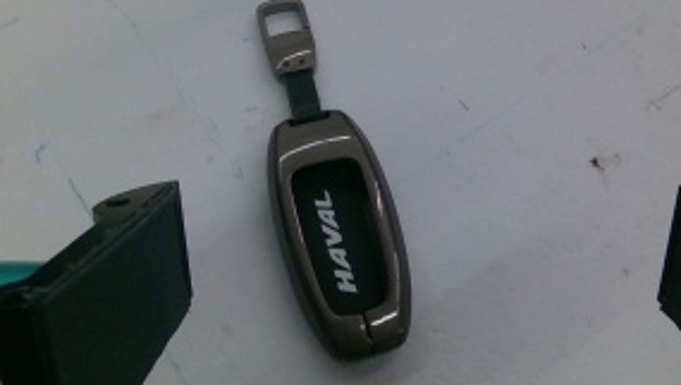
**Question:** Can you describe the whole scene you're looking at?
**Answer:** A Haval key fob with a metal clip on a short strap lies on a whitish surface marked with faint lines and small specks. Dark gripper fingers are visible at the left and right edges of my view.

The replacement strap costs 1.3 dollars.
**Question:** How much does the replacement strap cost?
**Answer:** 1.3 dollars.

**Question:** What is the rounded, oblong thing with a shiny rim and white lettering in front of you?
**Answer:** It is a car key fob in a protective case.

**Question:** Need to know the nearer one: pixel 648,369 or pixel 91,149. Tell me briefly.
**Answer:** Pixel 648,369 sits closer.

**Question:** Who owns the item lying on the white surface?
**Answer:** I can't tell from the photo.

**Question:** camera to the dark grey key fob at 340,237 distance pls
Tell me briefly.
**Answer:** Roughly 17.6 cm.

